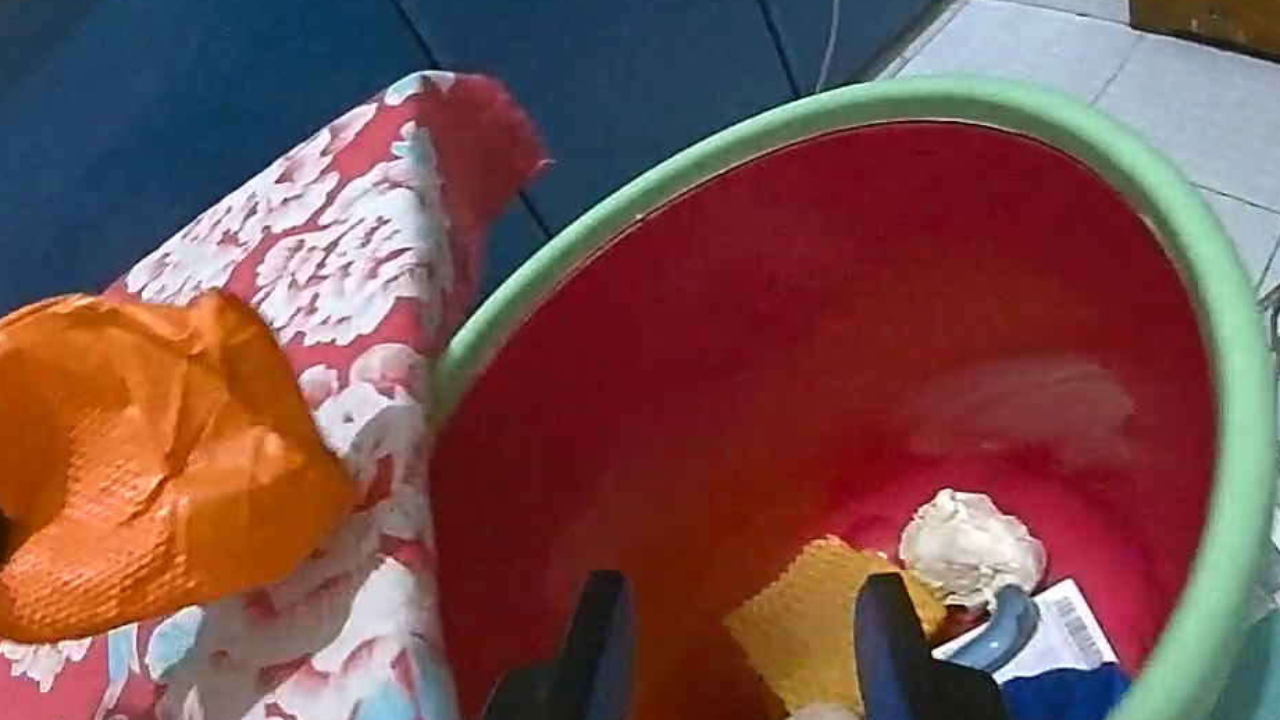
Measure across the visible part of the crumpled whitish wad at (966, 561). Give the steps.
Actual size ≈ 5.1 cm
Opposite edges: (935, 597), (1007, 514)
Apparent size = √((1007 − 935)² + (597 − 514)²) = 110 px
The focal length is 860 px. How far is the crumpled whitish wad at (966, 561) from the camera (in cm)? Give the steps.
Depth = focal length × actual size ÷ apparent size = 860 × 5.1 ÷ 110 = 39.9 cm
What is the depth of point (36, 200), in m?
0.491
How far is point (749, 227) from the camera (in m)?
0.299
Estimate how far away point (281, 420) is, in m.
0.167
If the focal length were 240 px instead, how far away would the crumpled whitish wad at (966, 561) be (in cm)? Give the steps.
Depth = focal length × actual size ÷ apparent size = 240 × 5.1 ÷ 110 = 11.1 cm
